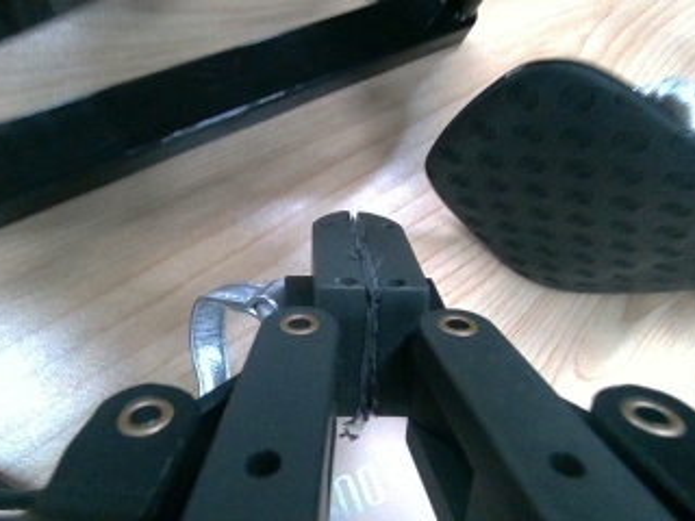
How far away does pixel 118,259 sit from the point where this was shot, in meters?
0.156
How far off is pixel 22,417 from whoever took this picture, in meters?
0.132
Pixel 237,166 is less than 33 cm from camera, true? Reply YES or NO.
YES
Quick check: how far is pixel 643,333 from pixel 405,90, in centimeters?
16.2
